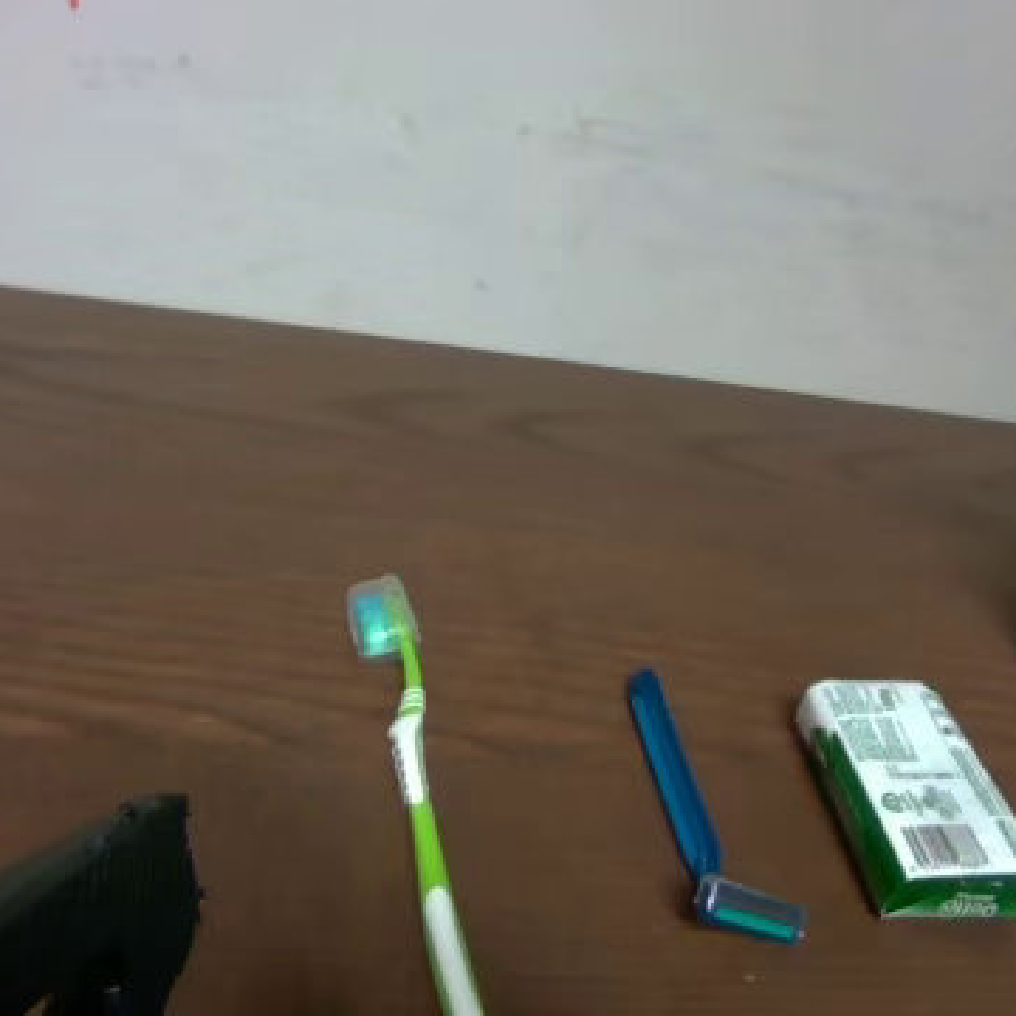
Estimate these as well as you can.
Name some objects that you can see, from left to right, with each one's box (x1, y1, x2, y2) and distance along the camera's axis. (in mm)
1. green toothbrush: [347, 576, 483, 1016], 345 mm
2. blue razor: [629, 669, 807, 945], 273 mm

